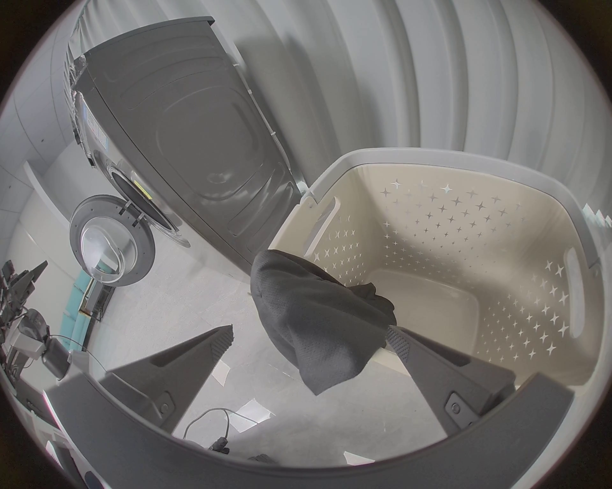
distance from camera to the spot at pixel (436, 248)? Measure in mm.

301

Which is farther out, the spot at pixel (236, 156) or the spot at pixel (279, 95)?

spot at pixel (279, 95)

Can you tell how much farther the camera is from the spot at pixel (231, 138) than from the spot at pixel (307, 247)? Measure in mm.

131

